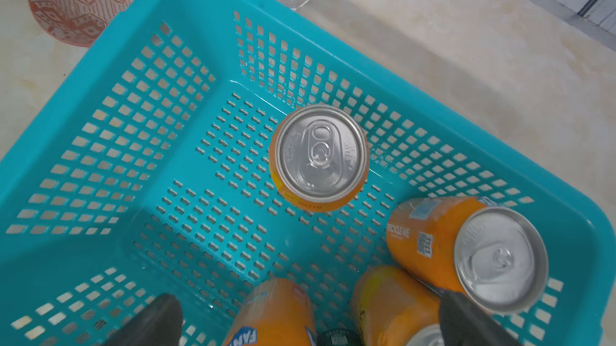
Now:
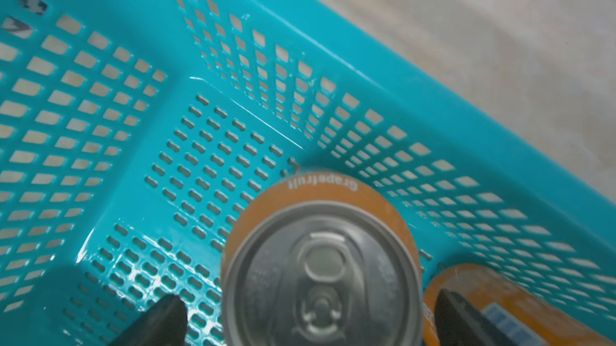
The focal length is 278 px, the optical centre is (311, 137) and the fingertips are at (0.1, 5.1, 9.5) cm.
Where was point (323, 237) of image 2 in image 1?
[320, 123]
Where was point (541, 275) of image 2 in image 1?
[455, 188]
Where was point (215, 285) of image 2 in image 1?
[243, 221]
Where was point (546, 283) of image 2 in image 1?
[459, 190]
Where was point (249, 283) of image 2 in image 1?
[286, 145]
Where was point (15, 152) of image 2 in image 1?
[136, 114]
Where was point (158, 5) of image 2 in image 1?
[223, 31]
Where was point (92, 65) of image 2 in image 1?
[181, 65]
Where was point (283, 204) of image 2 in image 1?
[301, 112]
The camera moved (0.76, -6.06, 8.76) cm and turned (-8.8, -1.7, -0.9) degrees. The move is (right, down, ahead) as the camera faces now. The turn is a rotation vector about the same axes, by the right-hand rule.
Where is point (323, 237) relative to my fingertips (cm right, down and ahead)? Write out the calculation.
Same point in image 1: (320, 123)
Lens distortion: small
Corrected for the turn = (320, 123) rotated by (8.8, 1.7, 0.9) degrees = (329, 80)
Parallax in y = 80 - 237 = -157 px
Pixels from centre = 80 - 137 = -57 px
Depth = (focal length × move down - pixels from centre × move ahead) / parallax = (278 × (-6.06) - (-57) × 8.76) / (-157) = (-1684.68 - (-499.32)) / (-157) = -1185.36 / (-157) = 7.6 cm
Right of the camera ≈ 0.3 cm
Down from the camera ≈ 2.5 cm
From the fingertips = (right, down, depth) - fingertips = (0.3, 2.5, 7.6) - (0.1, 5.1, 9.5) = (0.2, -2.6, -1.9) cm
Would closing now pinch that exact spot? no
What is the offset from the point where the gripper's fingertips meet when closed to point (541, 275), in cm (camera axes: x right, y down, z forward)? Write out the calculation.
Same point in image 1: (455, 188)
Lens distortion: small
Corrected for the turn = (455, 188) rotated by (8.8, 1.7, 0.9) degrees = (463, 148)
Parallax in y = 148 - 275 = -127 px
Pixels from centre = 148 - 137 = 11 px
Depth = (focal length × move down - pixels from centre × move ahead) / parallax = (278 × (-6.06) - 11 × 8.76) / (-127) = (-1684.68 - 96.36) / (-127) = -1781.04 / (-127) = 14.0 cm
Right of the camera ≈ 11.6 cm
Down from the camera ≈ 6.4 cm
From the fingertips = (right, down, depth) - fingertips = (11.6, 6.4, 14.0) - (0.1, 5.1, 9.5) = (11.5, 1.3, 4.5) cm
Would closing now pinch that exact spot? no
